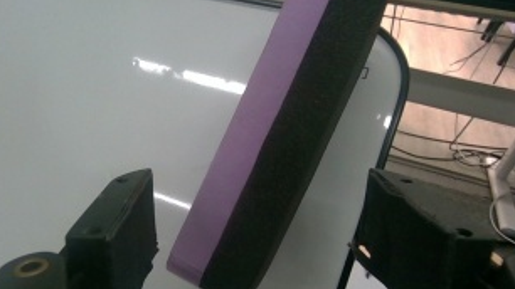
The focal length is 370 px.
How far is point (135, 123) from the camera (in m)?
0.18
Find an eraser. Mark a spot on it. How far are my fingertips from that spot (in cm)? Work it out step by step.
Where the fingertips would meet: at (255, 195), depth: about 11.2 cm
Eraser: at (275, 141), depth: about 11.8 cm
Forward = object depth - fingertip depth = 11.8 - 11.2 = 0.6 cm
Right of the fingertips: about 0.7 cm
Down from the fingertips: about -1.7 cm
Distance = sqrt(forward^2 + right^2 + down^2) = sqrt(0.6^2 + 0.7^2 + (-1.7)^2) = 1.9 cm
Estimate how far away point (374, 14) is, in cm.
11.4
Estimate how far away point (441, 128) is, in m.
1.94
